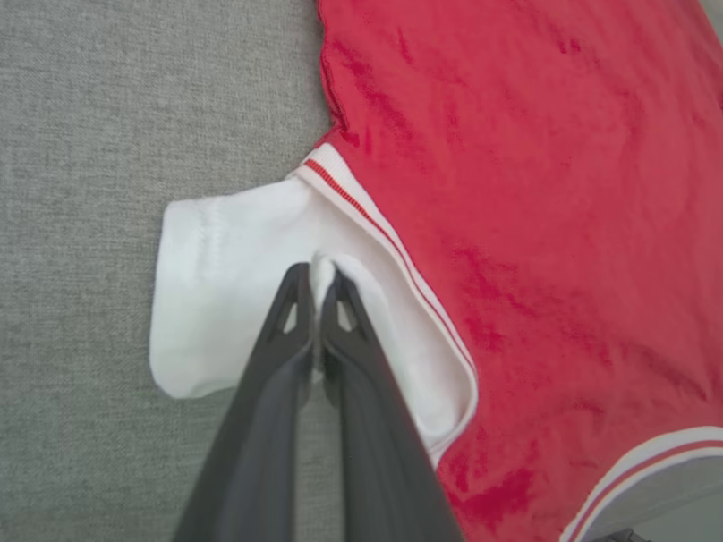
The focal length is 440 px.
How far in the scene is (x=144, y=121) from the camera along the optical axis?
0.136 meters

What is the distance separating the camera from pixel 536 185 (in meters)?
0.211

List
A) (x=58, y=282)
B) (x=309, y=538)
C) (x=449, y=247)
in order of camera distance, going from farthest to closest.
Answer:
(x=449, y=247), (x=309, y=538), (x=58, y=282)

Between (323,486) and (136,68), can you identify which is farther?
(323,486)

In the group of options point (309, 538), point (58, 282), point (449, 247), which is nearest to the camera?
point (58, 282)

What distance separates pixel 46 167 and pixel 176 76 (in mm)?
54

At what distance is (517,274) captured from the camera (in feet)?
0.635

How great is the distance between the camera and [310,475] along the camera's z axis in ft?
0.510

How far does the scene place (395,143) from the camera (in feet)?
0.572

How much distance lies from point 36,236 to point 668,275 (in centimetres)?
28.7

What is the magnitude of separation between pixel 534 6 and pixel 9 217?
0.255m

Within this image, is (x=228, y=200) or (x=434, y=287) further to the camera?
(x=434, y=287)

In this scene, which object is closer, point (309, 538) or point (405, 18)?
point (309, 538)

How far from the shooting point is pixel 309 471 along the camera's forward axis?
15.5cm

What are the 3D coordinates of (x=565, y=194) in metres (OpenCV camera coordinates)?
(0.095, -0.037, 0.218)

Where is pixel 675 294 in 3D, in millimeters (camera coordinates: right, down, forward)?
(160, 12, 245)

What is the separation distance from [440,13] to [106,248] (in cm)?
17.6

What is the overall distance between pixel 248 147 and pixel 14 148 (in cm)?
7.4

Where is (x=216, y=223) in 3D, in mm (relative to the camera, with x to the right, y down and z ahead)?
(-48, -16, 139)

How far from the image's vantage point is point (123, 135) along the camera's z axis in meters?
0.132

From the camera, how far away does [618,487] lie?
21.1 cm

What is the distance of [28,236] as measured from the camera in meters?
0.117

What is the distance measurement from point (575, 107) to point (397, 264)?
0.142m
